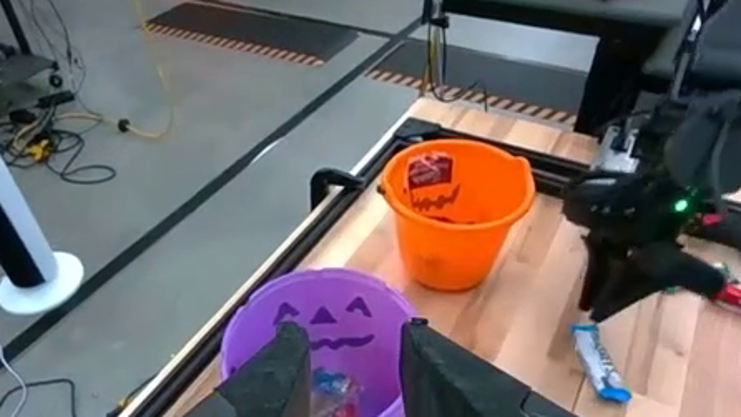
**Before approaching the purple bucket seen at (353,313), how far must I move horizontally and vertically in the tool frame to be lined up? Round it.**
right: 3 centimeters, then down: 19 centimeters

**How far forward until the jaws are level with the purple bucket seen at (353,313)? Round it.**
40 centimeters

